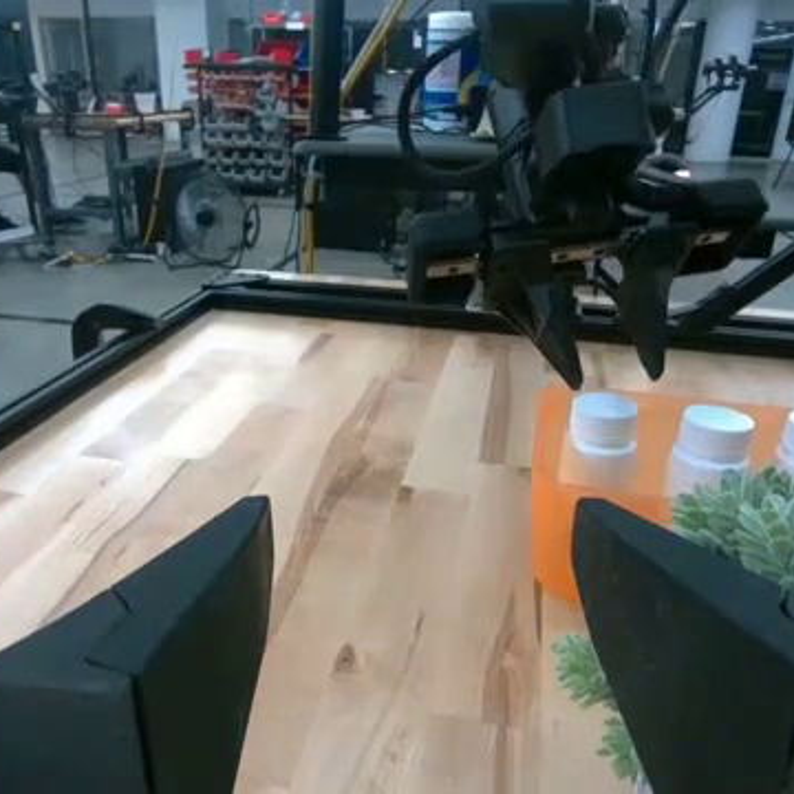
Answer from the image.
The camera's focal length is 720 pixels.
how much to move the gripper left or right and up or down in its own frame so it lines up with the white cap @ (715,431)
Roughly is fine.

168 mm right / 80 mm down.

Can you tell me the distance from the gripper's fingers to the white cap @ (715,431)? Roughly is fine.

About 302 mm.

